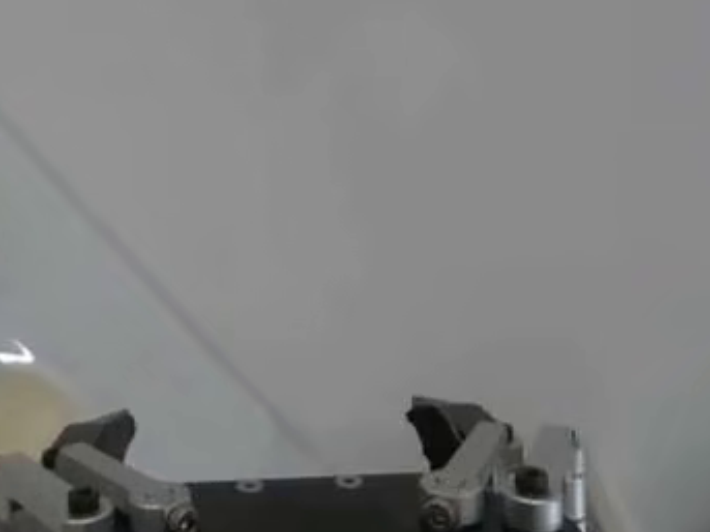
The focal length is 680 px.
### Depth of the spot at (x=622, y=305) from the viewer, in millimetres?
643 millimetres

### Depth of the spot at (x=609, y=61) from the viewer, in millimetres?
579 millimetres

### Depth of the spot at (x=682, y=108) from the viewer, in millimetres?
586 millimetres

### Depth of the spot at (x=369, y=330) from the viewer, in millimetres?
670 millimetres

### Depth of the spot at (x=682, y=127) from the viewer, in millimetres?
591 millimetres

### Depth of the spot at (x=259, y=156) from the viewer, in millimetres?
623 millimetres

